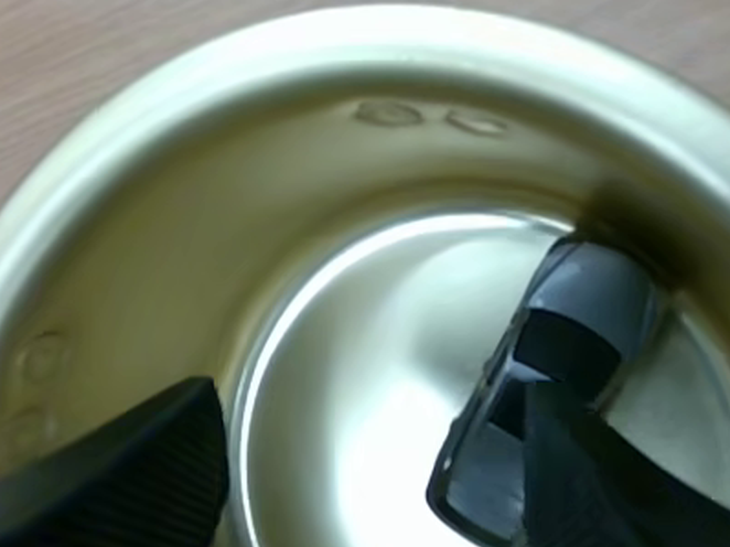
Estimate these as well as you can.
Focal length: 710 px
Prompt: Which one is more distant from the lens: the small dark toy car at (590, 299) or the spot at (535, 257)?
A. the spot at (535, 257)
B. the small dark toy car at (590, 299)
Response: A.

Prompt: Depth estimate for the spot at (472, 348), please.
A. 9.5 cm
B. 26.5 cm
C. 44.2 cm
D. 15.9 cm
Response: D.

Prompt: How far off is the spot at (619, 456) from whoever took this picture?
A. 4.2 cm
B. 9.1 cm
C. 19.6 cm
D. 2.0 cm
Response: B.

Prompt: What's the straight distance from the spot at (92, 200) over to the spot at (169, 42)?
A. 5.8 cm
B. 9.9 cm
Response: B.

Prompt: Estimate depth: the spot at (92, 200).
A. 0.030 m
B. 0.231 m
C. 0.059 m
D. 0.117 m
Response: D.

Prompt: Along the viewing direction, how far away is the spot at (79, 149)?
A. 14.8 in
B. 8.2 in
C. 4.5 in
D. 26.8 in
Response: C.

